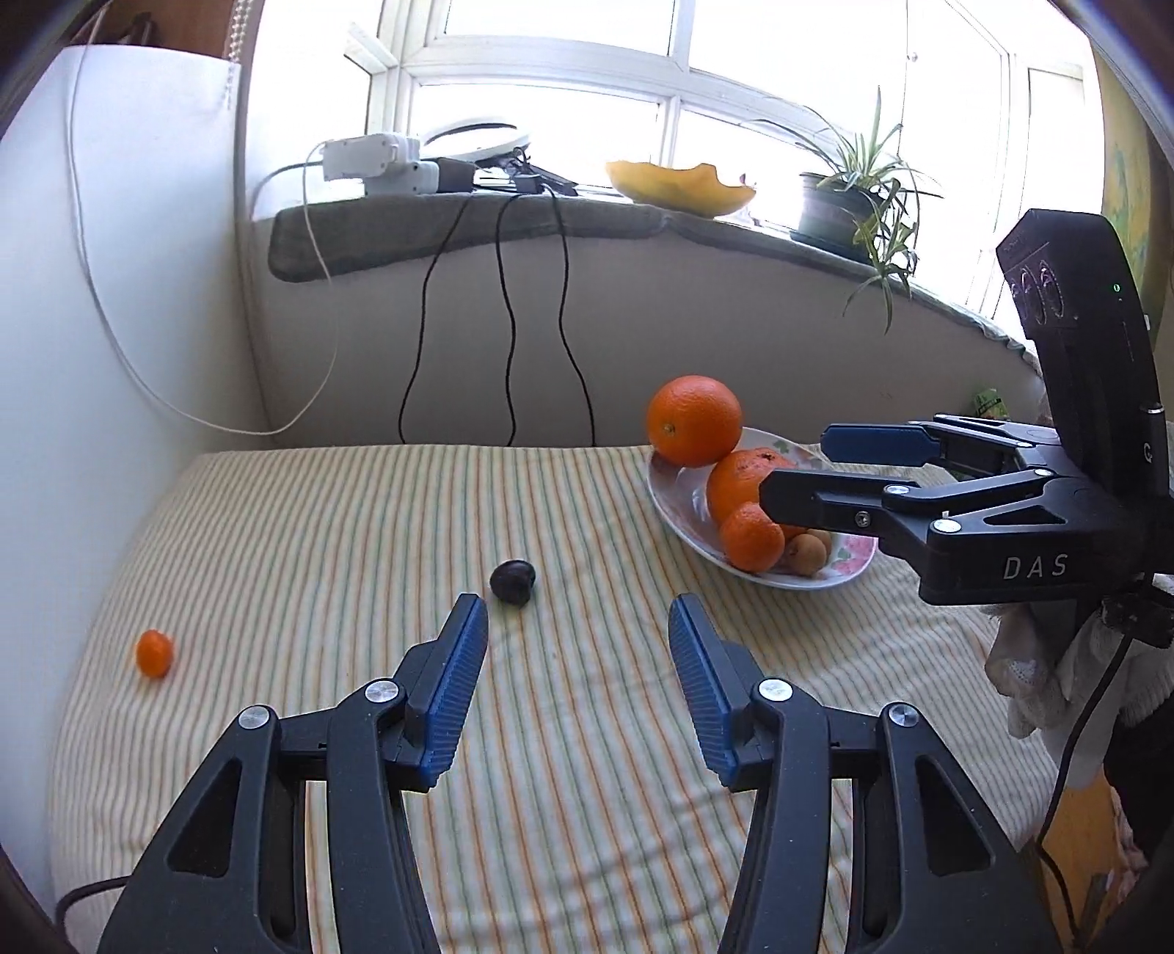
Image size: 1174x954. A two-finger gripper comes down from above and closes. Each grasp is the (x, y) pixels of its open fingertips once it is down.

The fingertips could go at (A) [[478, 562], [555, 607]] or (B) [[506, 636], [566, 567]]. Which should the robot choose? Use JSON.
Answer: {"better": "A", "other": "slips"}

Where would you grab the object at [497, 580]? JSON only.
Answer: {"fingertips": [[470, 586], [553, 586]]}

